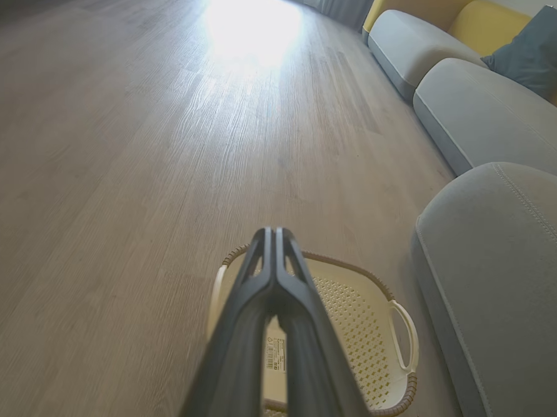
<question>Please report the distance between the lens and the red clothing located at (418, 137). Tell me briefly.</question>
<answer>The camera can't see the red clothing from here.</answer>
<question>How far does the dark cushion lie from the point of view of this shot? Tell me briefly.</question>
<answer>The camera is 136.8 cm from the dark cushion.</answer>
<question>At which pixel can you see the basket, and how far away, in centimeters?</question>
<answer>(365, 333), 54.1 cm</answer>
